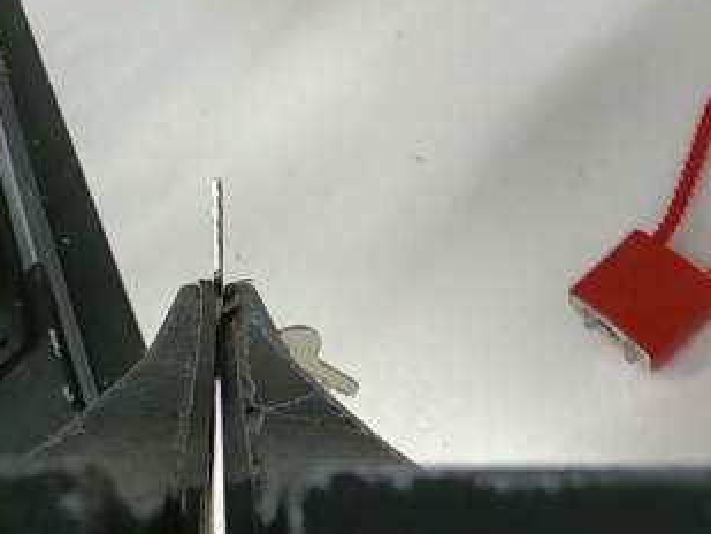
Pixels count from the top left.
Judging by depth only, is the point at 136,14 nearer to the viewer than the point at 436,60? No
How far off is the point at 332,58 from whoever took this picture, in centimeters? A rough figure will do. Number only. 42
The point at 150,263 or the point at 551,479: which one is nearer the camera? point at 551,479
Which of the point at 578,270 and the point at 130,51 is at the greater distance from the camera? point at 130,51
